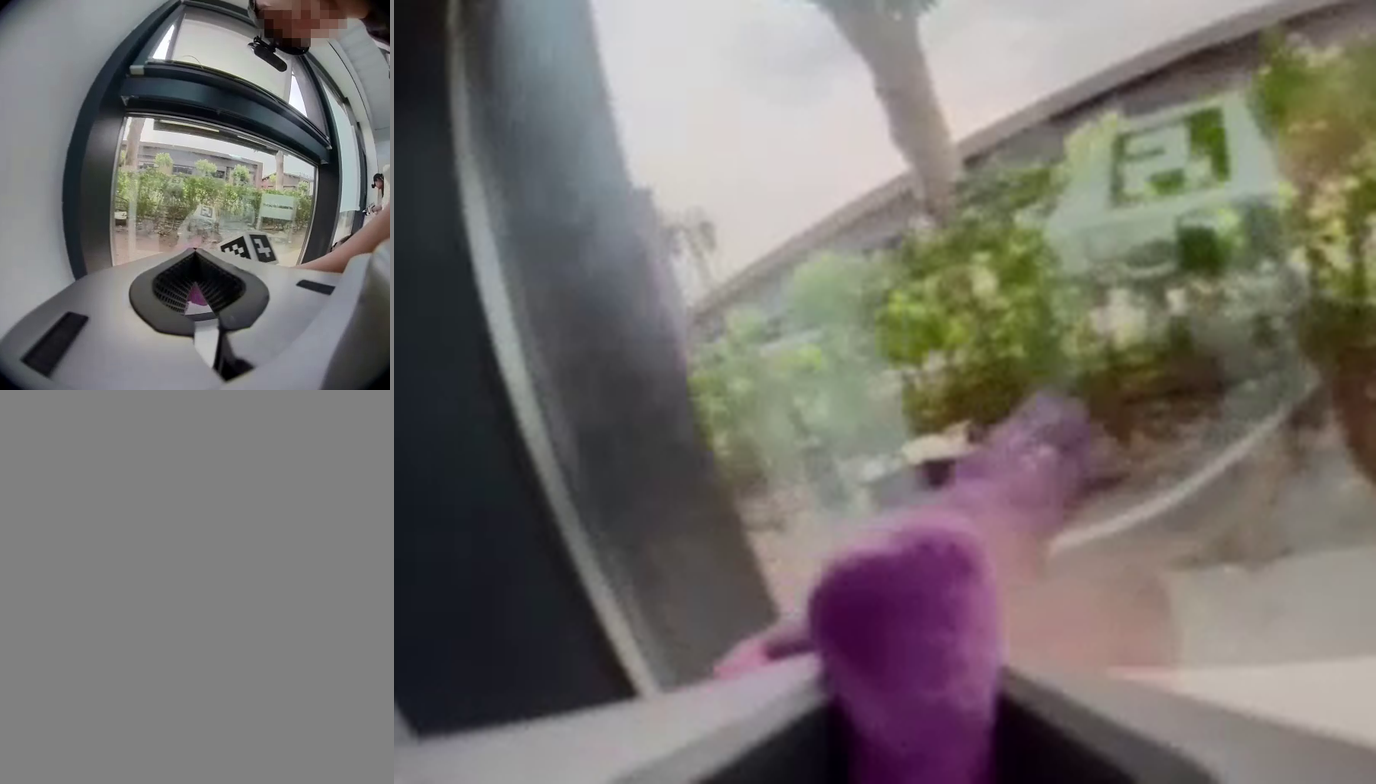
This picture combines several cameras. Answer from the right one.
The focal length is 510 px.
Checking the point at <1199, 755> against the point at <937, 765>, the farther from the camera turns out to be the point at <937, 765>.
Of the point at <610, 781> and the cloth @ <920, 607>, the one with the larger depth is the cloth @ <920, 607>.
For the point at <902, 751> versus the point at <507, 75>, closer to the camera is the point at <902, 751>.
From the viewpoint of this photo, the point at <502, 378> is 247 mm away.
